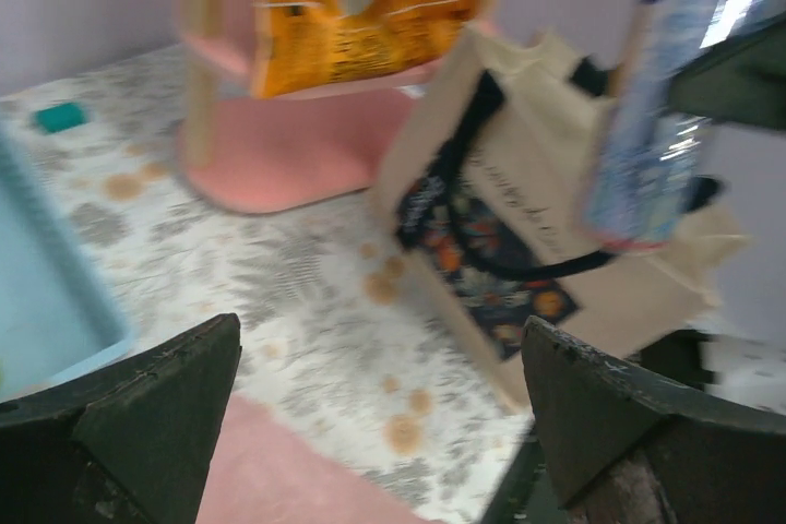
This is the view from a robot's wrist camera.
* **fingertip plane to the blue tray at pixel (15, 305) (m):** 0.163
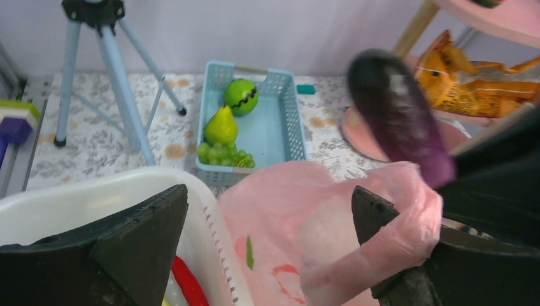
* **fingertip plane to the purple aubergine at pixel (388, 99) (m):** 0.060
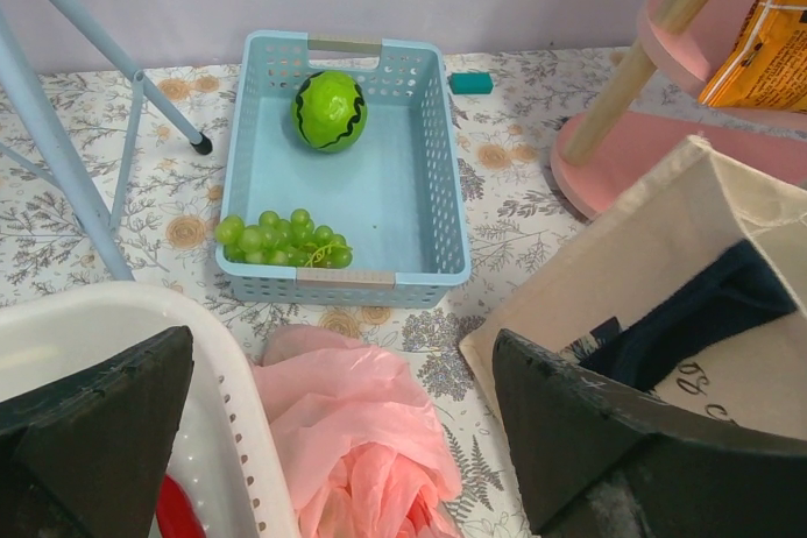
* **fingertip plane to the bag at pixel (705, 206) (m):** 0.096
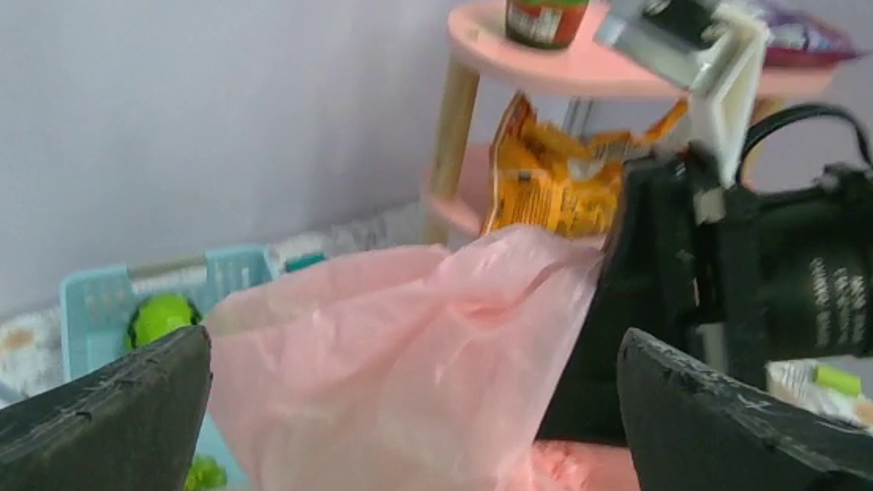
* **fingertip plane to the bag at pixel (389, 356) (m):** 0.046
